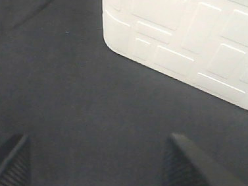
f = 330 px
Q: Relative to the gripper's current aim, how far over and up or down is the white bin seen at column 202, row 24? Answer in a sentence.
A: I'd say 9.4 cm right and 1.0 cm up.
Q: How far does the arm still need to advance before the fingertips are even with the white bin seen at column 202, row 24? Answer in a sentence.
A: That'd be 17.5 cm.
